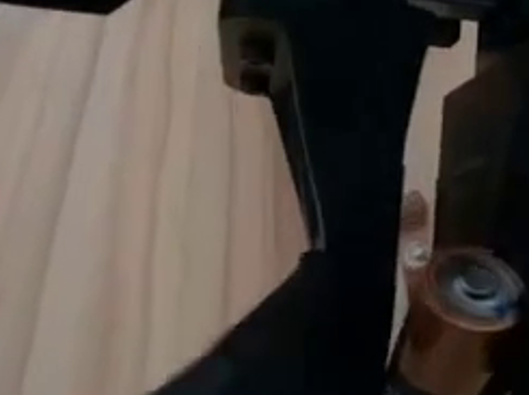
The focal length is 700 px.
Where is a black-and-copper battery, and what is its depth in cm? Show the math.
Pixel: (465, 285)
Edge pixels: (392, 363), (486, 381)
Size in pixels = √((486 - 392)² + (381 - 363)²) = 96 px
True size ≈ 1.3 cm
Distance from the camera = focal length × true size / size in pixels = 700 × 1.3 / 96 = 9.5 cm
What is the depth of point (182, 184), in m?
0.367
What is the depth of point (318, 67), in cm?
10.3
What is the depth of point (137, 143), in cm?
39.3
